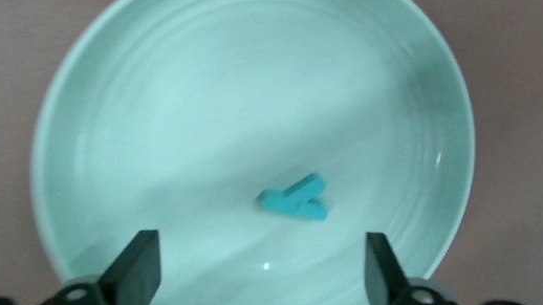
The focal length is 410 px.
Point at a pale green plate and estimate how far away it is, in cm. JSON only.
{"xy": [255, 68], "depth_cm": 19.2}
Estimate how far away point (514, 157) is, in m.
0.235
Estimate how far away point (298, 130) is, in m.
0.202
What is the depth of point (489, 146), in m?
0.230
